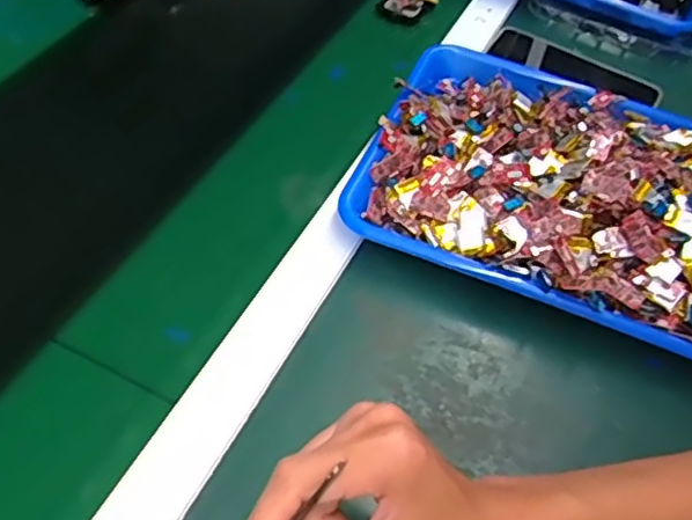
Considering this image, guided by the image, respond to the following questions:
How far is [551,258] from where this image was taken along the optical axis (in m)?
0.483

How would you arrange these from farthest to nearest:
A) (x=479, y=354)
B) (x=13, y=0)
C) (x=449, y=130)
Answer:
(x=13, y=0) > (x=449, y=130) > (x=479, y=354)

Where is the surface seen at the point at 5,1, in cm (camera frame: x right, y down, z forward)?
(-33.7, -25.5, 71.1)

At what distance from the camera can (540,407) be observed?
464 millimetres

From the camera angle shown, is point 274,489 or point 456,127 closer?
point 274,489

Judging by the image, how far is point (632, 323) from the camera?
472 millimetres

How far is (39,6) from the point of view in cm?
71.4

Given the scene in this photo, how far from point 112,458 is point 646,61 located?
0.623 metres

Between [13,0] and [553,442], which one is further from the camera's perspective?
[13,0]

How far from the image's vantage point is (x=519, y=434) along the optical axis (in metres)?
0.447

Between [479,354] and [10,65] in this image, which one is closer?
[479,354]

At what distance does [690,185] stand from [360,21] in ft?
1.135

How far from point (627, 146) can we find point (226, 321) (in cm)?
32.1

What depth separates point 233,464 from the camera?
414 millimetres

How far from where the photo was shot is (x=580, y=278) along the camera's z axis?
47.4 centimetres

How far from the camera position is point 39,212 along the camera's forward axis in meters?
1.091

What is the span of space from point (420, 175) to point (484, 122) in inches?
3.57

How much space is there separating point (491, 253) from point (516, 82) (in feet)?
0.685

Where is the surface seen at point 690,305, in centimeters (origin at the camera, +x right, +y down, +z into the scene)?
(22.4, 2.9, 47.1)

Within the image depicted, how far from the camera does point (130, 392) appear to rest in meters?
0.446

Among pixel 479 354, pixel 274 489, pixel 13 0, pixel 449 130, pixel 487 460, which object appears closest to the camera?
pixel 274 489

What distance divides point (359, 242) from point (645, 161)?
225 millimetres

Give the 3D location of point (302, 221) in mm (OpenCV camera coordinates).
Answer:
(-33, -29, 544)
